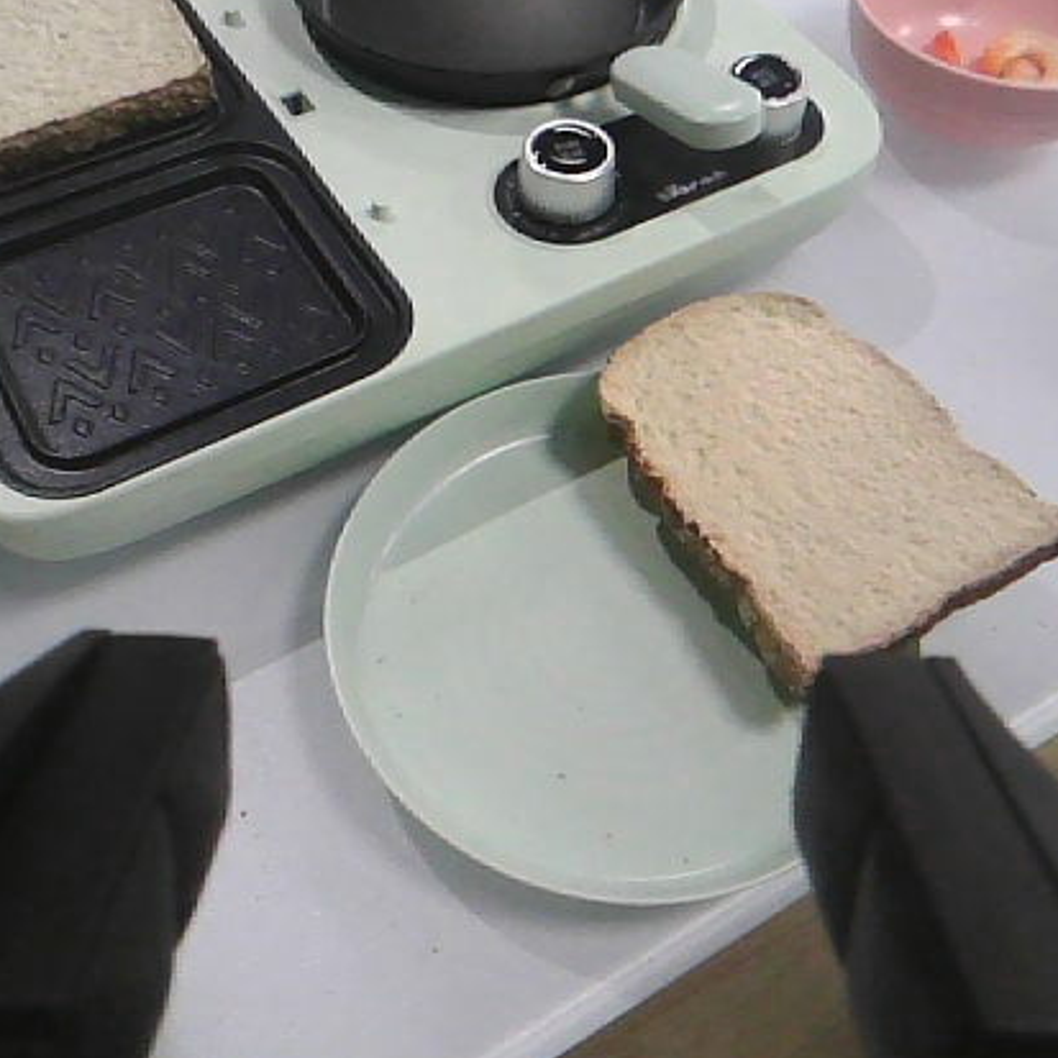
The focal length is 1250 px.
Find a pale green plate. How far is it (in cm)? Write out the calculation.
Pixel: (544, 687)
Opposite edges: (407, 444), (681, 901)
Apparent size = √((681 − 407)² + (901 − 444)²) = 533 px
Actual size ≈ 16.8 cm
Distance from the camera = focal length × actual size ÷ apparent size = 1250 × 16.8 ÷ 533 = 39.4 cm
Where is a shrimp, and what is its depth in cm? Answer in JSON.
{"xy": [1028, 55], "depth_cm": 55.9}
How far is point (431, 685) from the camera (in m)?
0.387
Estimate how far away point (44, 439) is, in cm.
37.7
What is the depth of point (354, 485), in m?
0.438
